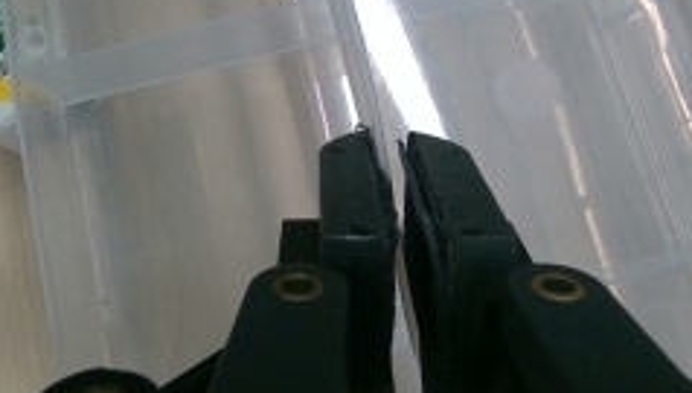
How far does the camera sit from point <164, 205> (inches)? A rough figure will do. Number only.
11
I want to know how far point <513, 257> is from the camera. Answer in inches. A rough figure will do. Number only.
3
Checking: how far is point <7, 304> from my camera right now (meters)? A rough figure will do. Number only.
0.28
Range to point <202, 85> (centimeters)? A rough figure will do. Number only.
30
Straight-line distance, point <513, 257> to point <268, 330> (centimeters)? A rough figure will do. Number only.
3
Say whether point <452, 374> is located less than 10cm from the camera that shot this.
yes
